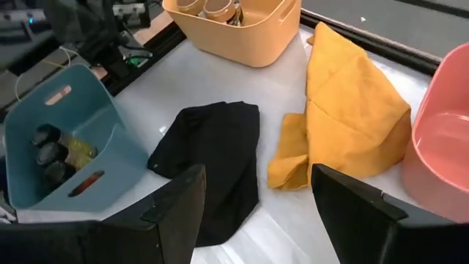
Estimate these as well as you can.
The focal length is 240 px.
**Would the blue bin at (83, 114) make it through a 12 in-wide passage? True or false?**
True.

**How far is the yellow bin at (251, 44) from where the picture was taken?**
16.7 in from the camera.

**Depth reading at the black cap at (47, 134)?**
Its depth is about 17.0 in.

